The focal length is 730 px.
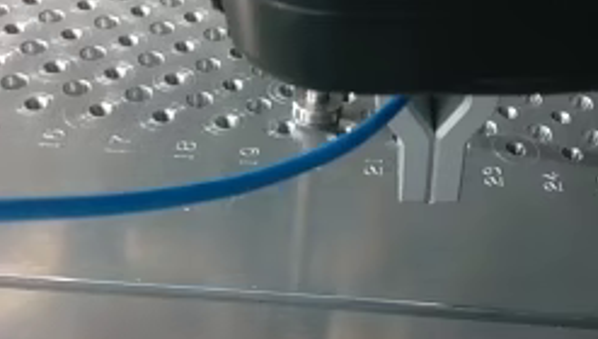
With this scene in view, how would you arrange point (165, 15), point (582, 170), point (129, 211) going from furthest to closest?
point (165, 15) > point (582, 170) > point (129, 211)

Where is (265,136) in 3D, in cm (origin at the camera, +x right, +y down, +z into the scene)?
(-1.1, -1.1, 24.4)

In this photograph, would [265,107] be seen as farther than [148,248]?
Yes

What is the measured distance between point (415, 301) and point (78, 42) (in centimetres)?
15.6

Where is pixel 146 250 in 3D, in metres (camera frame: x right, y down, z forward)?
(-0.041, 0.022, 0.207)

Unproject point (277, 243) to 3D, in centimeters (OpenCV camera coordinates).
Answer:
(-0.6, 2.1, 21.2)

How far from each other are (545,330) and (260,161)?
100 millimetres

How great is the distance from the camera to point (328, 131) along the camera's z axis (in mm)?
248

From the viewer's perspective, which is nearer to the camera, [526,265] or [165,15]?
[526,265]

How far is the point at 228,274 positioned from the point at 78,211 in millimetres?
48

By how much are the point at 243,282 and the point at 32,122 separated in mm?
91

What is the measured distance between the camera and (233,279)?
20.2cm

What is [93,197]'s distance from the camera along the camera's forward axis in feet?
0.715

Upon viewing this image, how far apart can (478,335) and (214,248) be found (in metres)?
0.076

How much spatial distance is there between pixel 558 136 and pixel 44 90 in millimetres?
176

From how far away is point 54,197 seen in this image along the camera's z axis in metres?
0.220

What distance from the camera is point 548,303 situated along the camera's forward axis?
20.1cm

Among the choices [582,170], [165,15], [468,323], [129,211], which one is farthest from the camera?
[165,15]

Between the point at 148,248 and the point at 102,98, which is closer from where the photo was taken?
the point at 148,248

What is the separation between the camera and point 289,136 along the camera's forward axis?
24.5 cm

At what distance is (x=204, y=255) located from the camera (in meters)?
0.207

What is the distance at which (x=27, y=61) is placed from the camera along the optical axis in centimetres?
26.4

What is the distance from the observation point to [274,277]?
8.00 inches
